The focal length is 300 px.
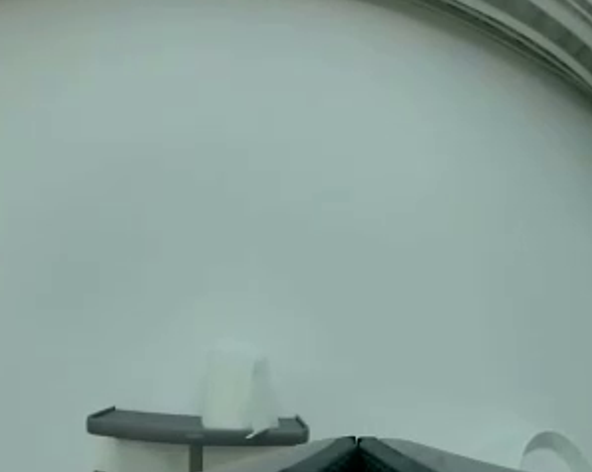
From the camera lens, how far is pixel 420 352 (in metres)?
0.487

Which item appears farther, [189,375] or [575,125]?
[575,125]

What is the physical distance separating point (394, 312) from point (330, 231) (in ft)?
0.638

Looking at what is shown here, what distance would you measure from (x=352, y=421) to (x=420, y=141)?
68.7 cm

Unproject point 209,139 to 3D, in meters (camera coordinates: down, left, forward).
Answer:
(-0.201, 0.180, 0.632)

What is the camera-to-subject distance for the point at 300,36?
882 mm

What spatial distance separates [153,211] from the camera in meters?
0.542

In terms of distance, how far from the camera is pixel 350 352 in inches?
18.52

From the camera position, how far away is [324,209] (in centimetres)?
58.8

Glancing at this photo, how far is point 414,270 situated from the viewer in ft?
1.842

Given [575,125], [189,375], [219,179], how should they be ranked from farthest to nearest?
1. [575,125]
2. [219,179]
3. [189,375]

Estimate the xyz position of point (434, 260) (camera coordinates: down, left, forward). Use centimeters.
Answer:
(4.6, -28.7, 58.2)

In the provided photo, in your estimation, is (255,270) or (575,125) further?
(575,125)

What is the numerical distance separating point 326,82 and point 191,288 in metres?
0.633

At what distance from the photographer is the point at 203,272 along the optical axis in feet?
1.648

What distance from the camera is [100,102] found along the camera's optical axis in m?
0.657

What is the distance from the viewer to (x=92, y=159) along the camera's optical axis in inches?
22.74

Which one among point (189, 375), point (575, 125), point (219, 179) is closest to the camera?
point (189, 375)

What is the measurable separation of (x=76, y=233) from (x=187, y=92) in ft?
1.317

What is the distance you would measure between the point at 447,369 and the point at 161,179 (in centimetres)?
65.5

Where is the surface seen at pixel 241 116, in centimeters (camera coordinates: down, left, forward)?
(-27.1, 12.5, 68.2)

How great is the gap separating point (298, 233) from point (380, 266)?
16.6 cm

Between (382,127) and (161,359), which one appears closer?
(161,359)
